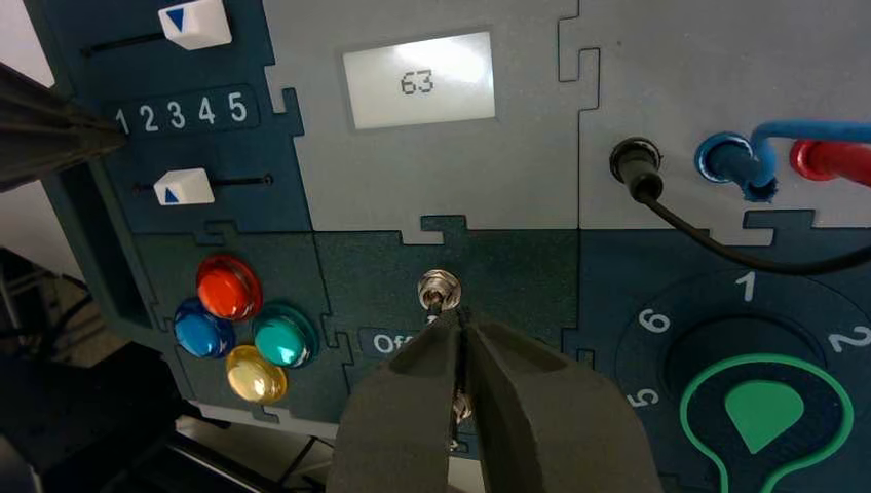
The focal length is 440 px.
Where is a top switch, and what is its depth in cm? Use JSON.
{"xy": [194, 25], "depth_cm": 13.8}
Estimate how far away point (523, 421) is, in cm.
7.4
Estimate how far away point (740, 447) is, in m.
0.131
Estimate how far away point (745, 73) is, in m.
0.114
